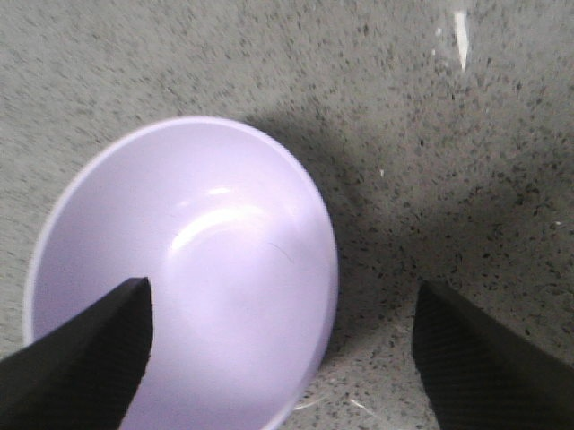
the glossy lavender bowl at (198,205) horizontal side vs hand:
left
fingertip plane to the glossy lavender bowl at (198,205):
3.6 in
